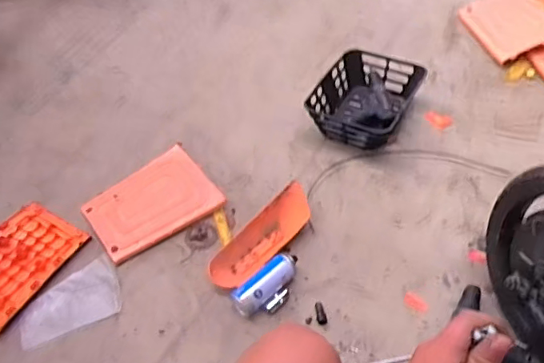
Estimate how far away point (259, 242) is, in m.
1.209
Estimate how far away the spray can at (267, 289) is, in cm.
115.7
